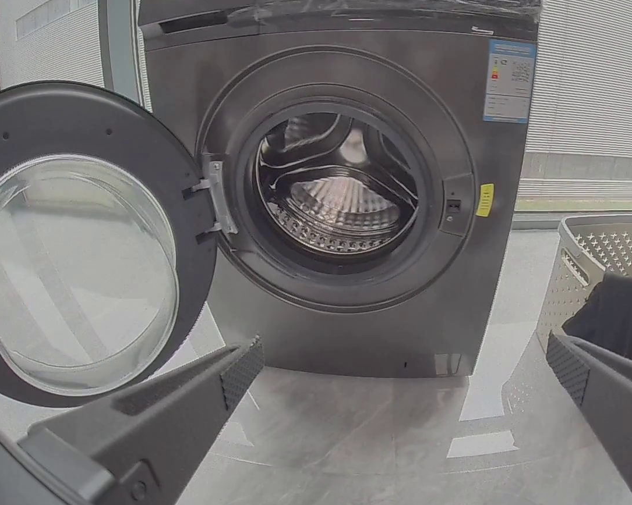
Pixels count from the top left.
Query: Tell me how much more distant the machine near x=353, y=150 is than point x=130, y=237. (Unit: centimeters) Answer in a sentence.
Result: With point x=130, y=237 set to zero depth, the machine near x=353, y=150 sits at 29.6cm.
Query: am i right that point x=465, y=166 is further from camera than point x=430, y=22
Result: Yes
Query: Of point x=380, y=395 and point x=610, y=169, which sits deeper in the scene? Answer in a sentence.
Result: In terms of distance to the camera, between point x=380, y=395 and point x=610, y=169 the larger belongs to point x=610, y=169.
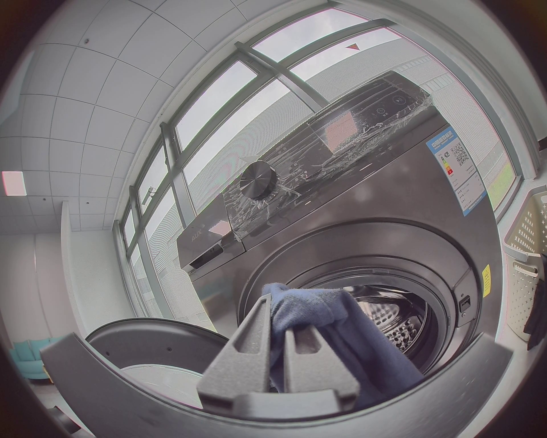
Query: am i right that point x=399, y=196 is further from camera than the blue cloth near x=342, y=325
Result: Yes
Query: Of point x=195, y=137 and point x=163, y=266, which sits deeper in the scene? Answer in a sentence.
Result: In terms of distance to the camera, between point x=195, y=137 and point x=163, y=266 the larger belongs to point x=163, y=266.
